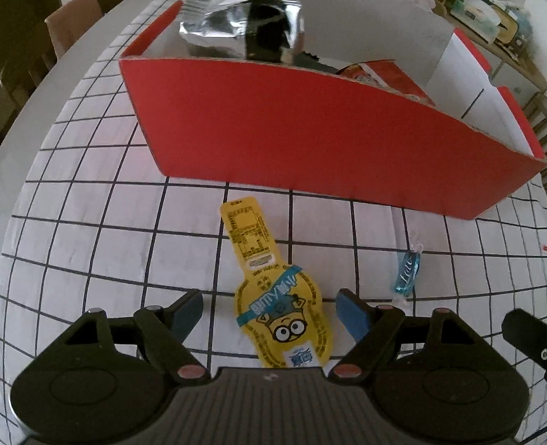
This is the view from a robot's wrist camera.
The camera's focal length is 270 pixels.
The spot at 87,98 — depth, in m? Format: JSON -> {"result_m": 0.223}
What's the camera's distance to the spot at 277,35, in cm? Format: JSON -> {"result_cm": 8.1}
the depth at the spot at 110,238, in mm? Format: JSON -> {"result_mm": 167}
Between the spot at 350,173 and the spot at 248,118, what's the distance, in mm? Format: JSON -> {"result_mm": 75}
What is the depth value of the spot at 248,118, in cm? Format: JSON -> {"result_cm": 12.5}
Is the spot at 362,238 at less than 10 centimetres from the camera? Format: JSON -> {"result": false}
